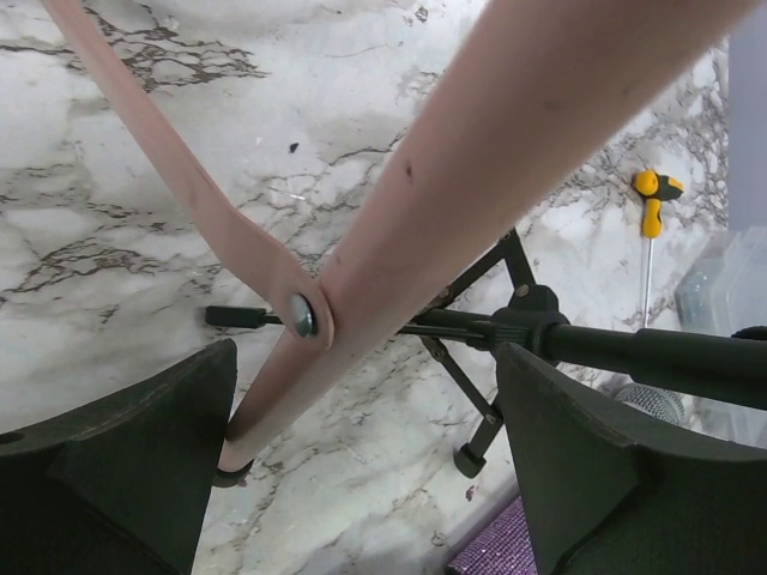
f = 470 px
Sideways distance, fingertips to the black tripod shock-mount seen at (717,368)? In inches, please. 3.9 inches right
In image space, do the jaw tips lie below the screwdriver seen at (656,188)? yes
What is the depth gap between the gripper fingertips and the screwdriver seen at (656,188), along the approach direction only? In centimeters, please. around 23.6 centimeters
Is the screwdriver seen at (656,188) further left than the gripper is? no
